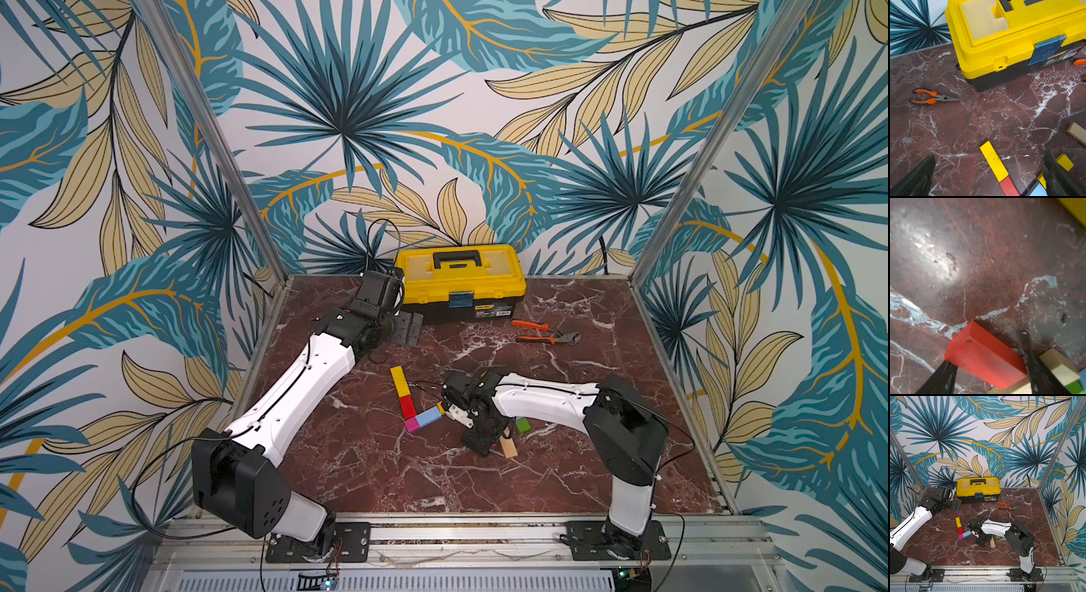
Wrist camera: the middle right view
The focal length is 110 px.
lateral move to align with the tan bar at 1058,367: 2 in right
